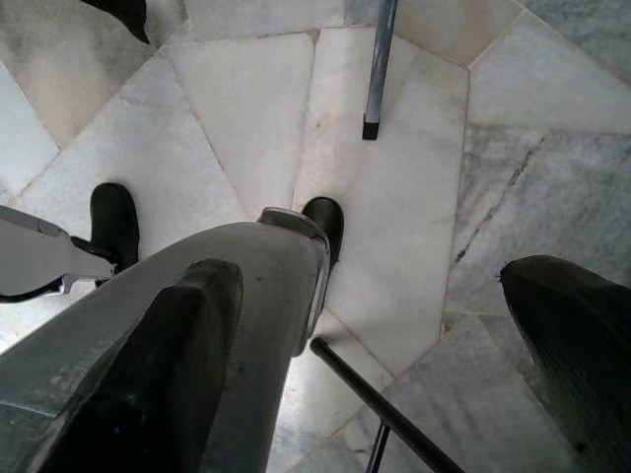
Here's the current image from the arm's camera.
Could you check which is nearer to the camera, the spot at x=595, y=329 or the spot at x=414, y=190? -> the spot at x=595, y=329
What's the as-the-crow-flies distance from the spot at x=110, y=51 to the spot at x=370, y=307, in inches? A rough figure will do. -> 22 inches
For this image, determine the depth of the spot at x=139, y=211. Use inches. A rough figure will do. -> 25 inches
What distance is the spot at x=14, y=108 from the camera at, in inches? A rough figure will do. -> 25 inches
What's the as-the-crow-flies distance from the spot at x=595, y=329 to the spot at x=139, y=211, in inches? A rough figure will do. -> 26 inches
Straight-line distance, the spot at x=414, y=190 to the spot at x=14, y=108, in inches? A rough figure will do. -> 26 inches
